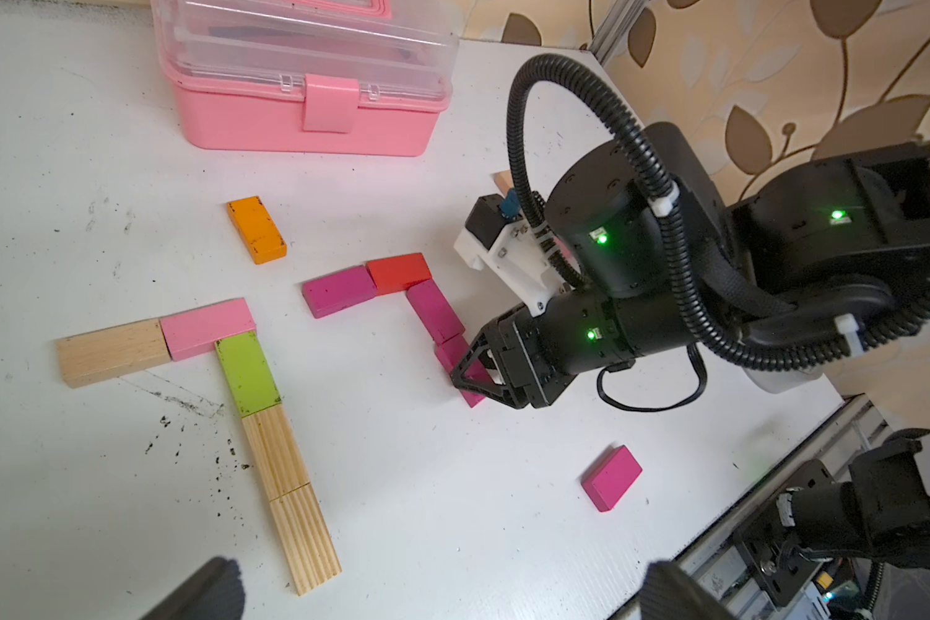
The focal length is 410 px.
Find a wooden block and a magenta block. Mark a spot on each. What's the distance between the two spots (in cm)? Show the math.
Wooden block: at (109, 353), depth ≈ 28.2 cm
Magenta block: at (344, 288), depth ≈ 36.8 cm
Offset across the image ≈ 14.9 cm
Depth offset = 36.8 − 28.2 = 8.6 cm
Distance = √(offset across the image² + depth offset²) = √(14.9² + 8.6²) = 17.2 cm
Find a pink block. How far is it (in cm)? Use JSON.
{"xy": [192, 329], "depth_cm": 30.7}
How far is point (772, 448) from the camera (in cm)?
49.1
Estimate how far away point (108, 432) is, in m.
0.273
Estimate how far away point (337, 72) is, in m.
0.371
